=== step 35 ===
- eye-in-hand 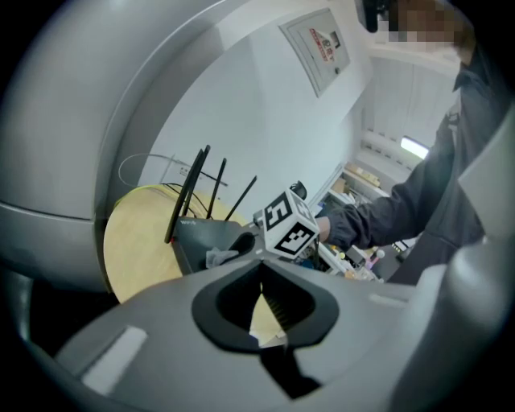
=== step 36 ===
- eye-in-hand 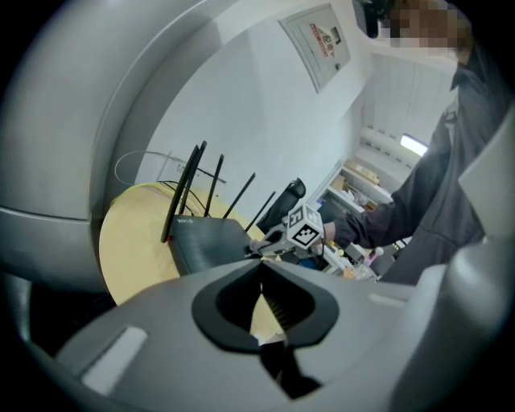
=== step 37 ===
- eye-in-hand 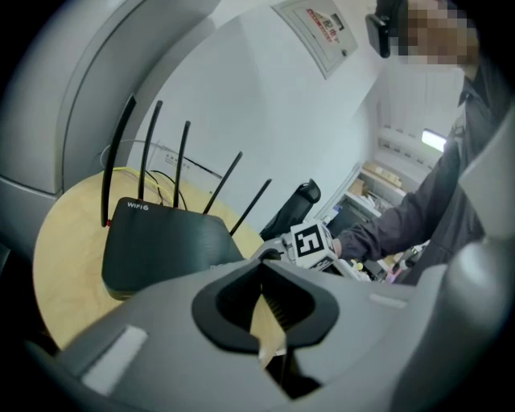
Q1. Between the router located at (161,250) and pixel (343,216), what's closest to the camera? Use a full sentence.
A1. When the router located at (161,250) and pixel (343,216) are compared by distance to the camera, the closer is the router located at (161,250).

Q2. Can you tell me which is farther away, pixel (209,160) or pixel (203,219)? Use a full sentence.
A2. For pixel (209,160) versus pixel (203,219), the deeper object is pixel (209,160).

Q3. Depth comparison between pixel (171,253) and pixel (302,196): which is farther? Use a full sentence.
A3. For pixel (171,253) versus pixel (302,196), the deeper object is pixel (302,196).

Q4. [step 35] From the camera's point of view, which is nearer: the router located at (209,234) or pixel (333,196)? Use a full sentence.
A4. Of the router located at (209,234) and pixel (333,196), the camera is closer to the router located at (209,234).

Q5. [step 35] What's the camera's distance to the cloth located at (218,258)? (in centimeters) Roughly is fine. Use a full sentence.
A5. The estimated depth of the cloth located at (218,258) from the camera is 22 cm.

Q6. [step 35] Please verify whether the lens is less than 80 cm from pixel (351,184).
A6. no

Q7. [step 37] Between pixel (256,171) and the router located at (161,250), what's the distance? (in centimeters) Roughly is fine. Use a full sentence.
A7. The actual distance between pixel (256,171) and the router located at (161,250) is close to 54 cm.

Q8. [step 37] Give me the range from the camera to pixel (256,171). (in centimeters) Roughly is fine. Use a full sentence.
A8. By my estimate, pixel (256,171) is 61 cm from the camera.

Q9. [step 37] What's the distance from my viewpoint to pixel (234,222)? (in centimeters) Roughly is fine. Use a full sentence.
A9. Pixel (234,222) lies at roughly 47 cm from the camera.

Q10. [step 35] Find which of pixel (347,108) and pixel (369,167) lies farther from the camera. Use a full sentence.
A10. Of pixel (347,108) and pixel (369,167), the one farther from the camera is pixel (369,167).

